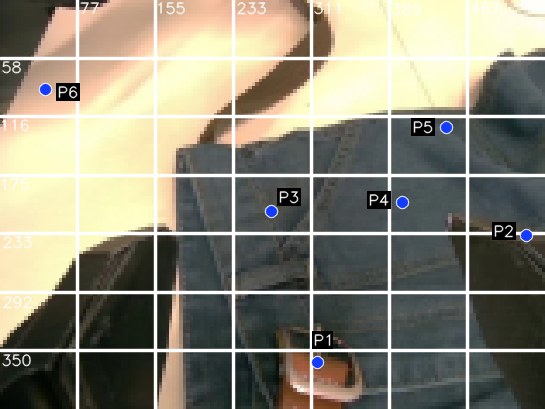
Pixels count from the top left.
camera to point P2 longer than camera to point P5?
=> No.
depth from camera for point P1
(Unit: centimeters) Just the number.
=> 19.7
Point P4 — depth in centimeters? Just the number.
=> 29.1
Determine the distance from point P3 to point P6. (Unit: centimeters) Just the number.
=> 25.5
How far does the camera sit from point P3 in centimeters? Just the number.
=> 27.9
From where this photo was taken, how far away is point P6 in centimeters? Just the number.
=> 37.3
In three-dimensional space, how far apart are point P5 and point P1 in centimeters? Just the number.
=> 24.3
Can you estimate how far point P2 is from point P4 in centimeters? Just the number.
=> 22.0
